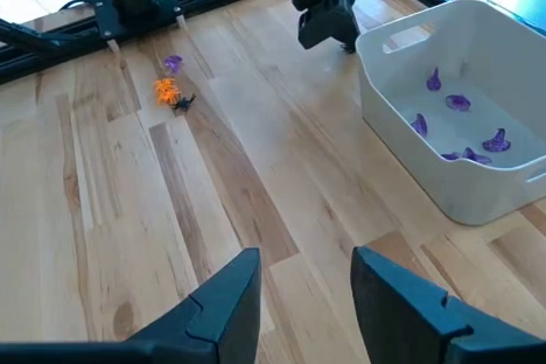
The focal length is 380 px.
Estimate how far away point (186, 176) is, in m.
0.389
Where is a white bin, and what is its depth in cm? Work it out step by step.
Pixel: (541, 95)
Edge pixels: (405, 165), (543, 36)
Size in the image = sqrt((543 - 405)**2 + (165 - 36)**2) = 189 px
True size ~ 15.6 cm
Depth = focal length * true size / size in the image = 380 * 15.6 / 189 = 31.4 cm
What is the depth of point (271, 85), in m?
0.459
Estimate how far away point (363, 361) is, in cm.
26.3
